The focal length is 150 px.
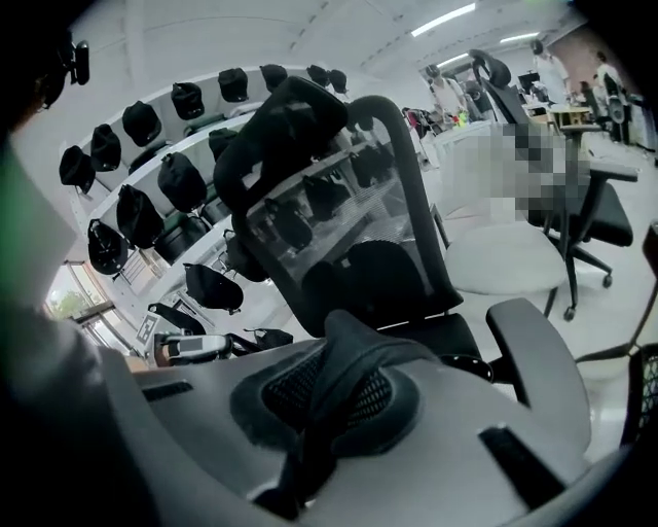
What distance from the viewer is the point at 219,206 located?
0.69 m

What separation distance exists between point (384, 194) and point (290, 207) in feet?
0.73

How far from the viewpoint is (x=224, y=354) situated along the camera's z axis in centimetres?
19.3

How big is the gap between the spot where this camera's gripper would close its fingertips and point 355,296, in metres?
0.31

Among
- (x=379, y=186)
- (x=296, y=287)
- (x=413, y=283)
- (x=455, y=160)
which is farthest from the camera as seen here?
(x=455, y=160)

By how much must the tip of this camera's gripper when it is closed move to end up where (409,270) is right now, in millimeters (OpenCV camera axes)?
(182, -36, 222)

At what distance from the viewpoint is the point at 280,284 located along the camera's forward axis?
469 millimetres

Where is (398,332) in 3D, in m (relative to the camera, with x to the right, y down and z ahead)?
(0.198, 0.211, 0.422)

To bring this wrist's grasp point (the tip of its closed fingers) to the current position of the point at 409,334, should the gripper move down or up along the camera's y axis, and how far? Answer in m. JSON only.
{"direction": "down", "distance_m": 0.155}

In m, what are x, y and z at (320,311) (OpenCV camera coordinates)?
(-0.037, 0.149, 0.461)

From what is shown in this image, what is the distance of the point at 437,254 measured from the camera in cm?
29.1

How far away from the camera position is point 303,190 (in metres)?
0.34

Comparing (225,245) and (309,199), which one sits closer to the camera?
(309,199)

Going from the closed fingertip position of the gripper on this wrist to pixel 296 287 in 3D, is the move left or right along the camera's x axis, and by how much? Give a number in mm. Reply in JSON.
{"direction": "left", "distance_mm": 99}

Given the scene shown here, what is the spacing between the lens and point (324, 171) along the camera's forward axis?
0.31m

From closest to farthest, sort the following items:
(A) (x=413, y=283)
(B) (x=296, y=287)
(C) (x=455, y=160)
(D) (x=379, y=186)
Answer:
(D) (x=379, y=186), (A) (x=413, y=283), (B) (x=296, y=287), (C) (x=455, y=160)

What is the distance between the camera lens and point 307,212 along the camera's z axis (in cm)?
36.0

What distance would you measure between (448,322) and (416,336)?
3.89 inches

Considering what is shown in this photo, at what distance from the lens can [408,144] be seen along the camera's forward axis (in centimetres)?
23.7

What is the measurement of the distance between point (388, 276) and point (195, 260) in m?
0.66

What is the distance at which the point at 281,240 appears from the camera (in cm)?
41.2

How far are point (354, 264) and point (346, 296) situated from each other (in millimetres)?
100

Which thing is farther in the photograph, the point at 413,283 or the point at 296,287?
the point at 296,287

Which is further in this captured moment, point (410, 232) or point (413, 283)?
point (413, 283)

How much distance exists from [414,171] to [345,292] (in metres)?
0.32

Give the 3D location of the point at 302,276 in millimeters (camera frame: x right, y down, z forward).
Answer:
(-83, 39, 431)

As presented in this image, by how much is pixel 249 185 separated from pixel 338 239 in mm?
263
